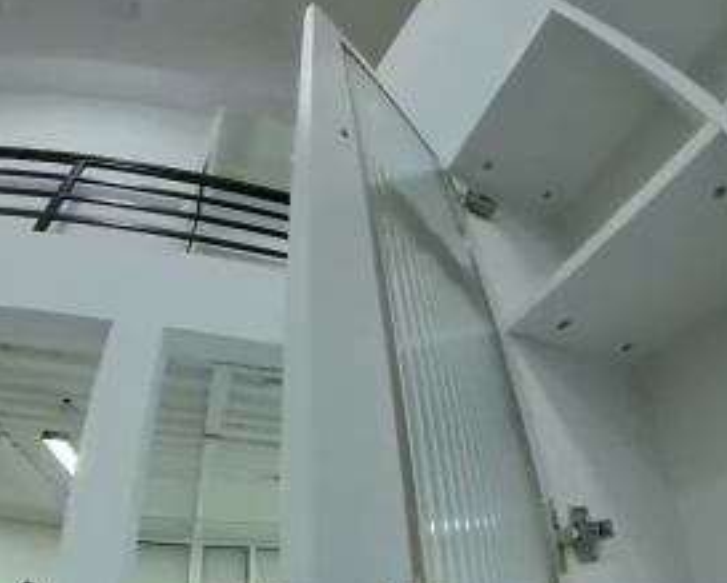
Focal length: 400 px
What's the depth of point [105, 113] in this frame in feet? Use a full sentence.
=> The range from the camera to point [105, 113] is 9.5 ft.
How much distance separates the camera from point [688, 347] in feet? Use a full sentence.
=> The estimated depth of point [688, 347] from the camera is 1.4 ft.
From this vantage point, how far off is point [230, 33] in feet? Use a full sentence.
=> Point [230, 33] appears at a camera distance of 9.7 ft.
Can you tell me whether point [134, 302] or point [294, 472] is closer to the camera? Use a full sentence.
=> Of point [134, 302] and point [294, 472], the lower depth value goes to point [294, 472].
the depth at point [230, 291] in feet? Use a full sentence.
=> Point [230, 291] appears at a camera distance of 5.7 ft.
